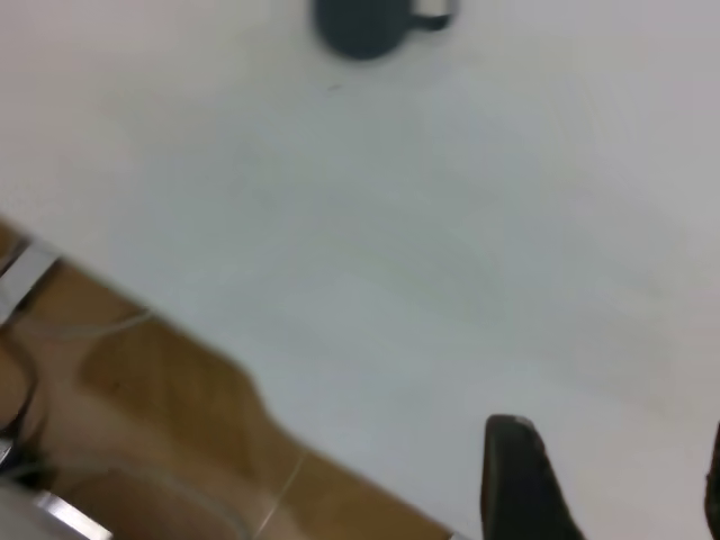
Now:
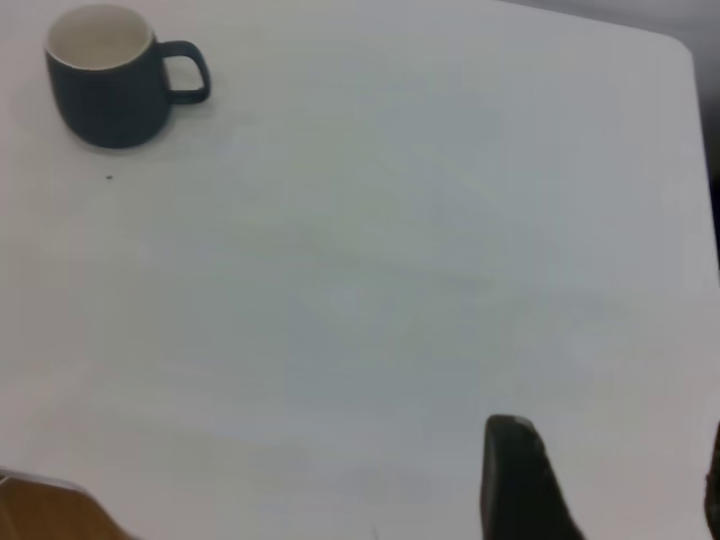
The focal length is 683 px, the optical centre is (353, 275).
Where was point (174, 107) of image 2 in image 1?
[411, 31]
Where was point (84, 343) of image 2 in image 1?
[278, 237]
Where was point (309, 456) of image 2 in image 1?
[445, 401]
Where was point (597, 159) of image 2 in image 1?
out of view
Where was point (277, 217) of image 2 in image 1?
[477, 167]
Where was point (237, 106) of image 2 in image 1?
[471, 42]
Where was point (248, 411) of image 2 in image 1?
[401, 342]
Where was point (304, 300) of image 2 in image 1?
[480, 256]
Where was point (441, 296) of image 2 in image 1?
[617, 292]
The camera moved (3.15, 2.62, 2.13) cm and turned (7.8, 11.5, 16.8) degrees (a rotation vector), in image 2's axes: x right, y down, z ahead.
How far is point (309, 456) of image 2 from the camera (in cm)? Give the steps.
In image 1: (445, 401)
Lens distortion: small
Corrected for the turn = (445, 401) rotated by (-7.8, -11.5, -16.8) degrees = (357, 484)
Shift in x = 357 - 309 = 48 px
Pixels from centre = 357 - 353 = 4 px
Depth = (focal length · move right - pixels from centre · move ahead) / shift = (683 · 3.15 - 4 · 2.13) / 48 = (2151.45 - 8.52) / 48 = 2142.93 / 48 = 44.6 cm
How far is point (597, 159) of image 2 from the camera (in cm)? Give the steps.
In image 1: out of view, so can't triangulate
Depth by eye ≈ 60.9 cm
